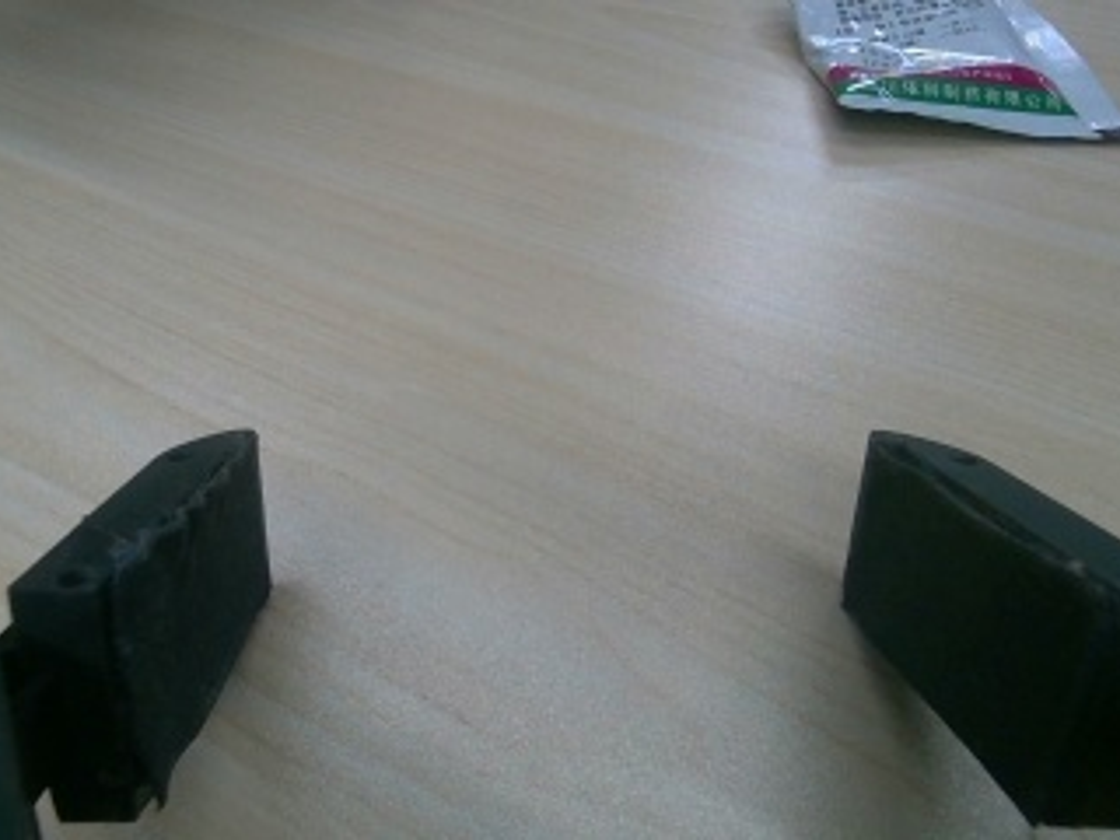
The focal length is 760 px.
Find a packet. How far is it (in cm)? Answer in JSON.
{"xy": [974, 61], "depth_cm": 18.7}
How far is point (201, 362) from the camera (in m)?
0.13
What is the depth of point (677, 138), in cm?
17.9
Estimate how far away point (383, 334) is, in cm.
13.6
